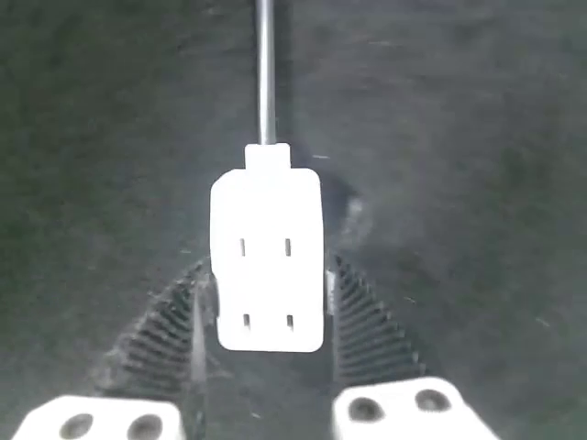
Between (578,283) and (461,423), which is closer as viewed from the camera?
(461,423)

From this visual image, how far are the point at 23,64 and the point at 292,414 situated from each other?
0.465ft

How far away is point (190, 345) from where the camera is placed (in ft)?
0.31

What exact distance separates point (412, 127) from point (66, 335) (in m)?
0.13

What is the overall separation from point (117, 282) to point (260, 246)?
0.05 m

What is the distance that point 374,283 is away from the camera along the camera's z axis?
0.14 m

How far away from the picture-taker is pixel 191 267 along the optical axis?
0.439 ft

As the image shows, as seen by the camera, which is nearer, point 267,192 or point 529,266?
point 267,192

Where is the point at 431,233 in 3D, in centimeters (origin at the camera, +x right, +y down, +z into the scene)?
(4.8, 0.7, 13.9)

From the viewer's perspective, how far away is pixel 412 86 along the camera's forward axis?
0.12 m

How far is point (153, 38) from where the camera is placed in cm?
11.3

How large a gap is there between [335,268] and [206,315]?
0.04 meters

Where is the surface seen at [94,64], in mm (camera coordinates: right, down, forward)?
(-53, -41, 114)

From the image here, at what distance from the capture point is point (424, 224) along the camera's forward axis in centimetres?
13.8

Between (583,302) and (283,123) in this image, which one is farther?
(583,302)

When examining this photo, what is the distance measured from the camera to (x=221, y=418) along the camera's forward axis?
5.98 inches

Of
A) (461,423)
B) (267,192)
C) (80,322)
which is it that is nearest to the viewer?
(461,423)

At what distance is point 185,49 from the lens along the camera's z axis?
0.12 m

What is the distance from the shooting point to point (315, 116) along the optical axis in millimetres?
124

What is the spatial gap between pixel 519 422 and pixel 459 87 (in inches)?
5.34

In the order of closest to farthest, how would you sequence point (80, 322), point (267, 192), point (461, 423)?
1. point (461, 423)
2. point (267, 192)
3. point (80, 322)

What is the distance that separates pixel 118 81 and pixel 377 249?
94mm

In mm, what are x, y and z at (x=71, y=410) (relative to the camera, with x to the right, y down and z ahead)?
(-38, 35, 73)
